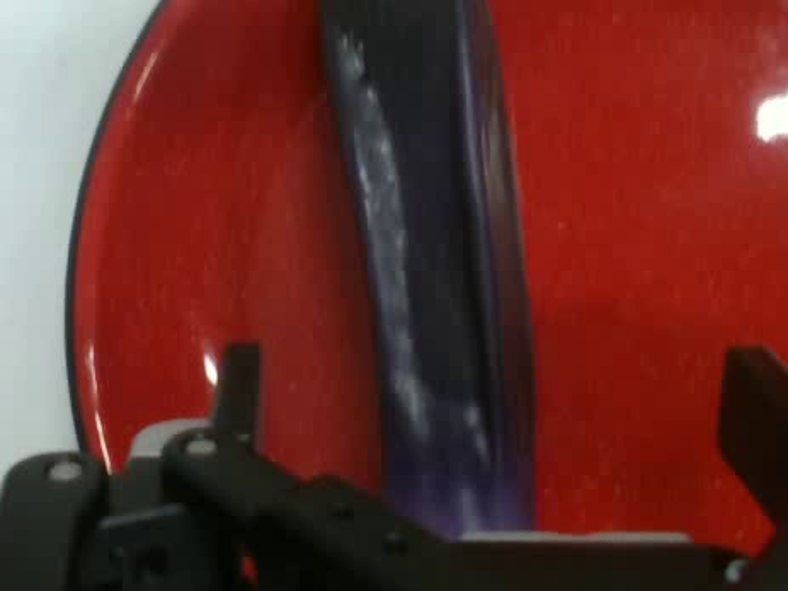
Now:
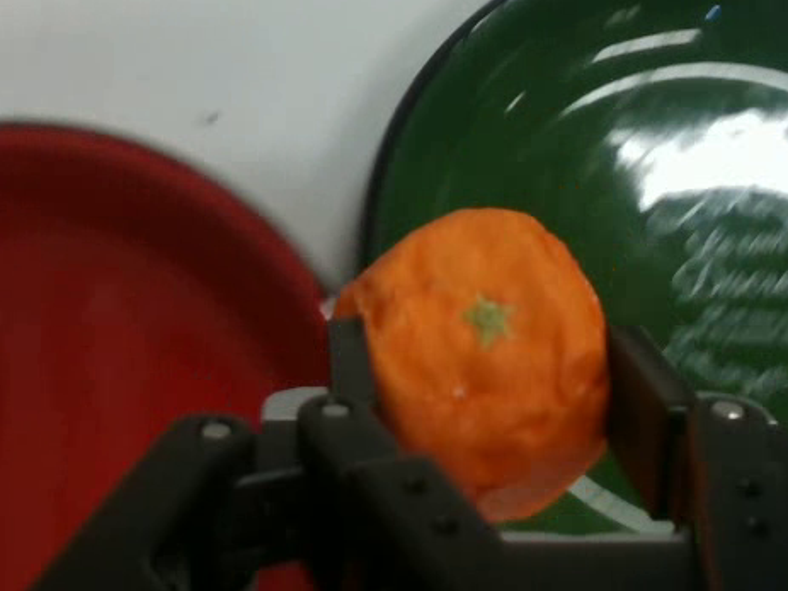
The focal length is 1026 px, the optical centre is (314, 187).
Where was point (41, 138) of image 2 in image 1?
out of view
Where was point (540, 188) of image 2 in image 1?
out of view
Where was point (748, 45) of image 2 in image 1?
out of view
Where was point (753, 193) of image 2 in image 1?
out of view
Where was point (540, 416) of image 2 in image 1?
out of view
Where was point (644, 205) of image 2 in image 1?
out of view
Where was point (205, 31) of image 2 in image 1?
out of view
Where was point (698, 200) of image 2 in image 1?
out of view
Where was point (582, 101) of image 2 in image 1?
out of view
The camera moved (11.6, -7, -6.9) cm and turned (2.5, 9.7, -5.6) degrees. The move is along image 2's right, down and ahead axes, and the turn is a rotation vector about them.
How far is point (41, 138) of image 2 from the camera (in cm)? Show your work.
In image 1: out of view, so can't triangulate
Depth ≈ 31.9 cm
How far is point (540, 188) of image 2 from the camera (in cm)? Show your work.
In image 1: out of view, so can't triangulate
Depth ≈ 32.9 cm
